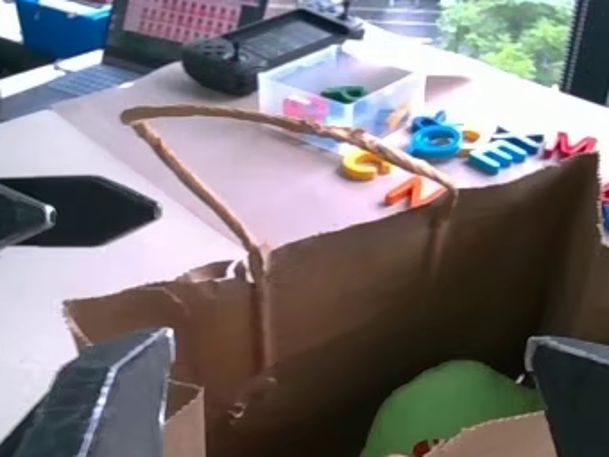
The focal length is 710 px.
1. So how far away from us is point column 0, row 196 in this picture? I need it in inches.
9.0 inches
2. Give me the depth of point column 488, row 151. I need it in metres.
0.634 metres
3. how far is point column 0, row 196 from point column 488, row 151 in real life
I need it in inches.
19.1 inches
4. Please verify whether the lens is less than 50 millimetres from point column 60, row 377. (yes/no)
no
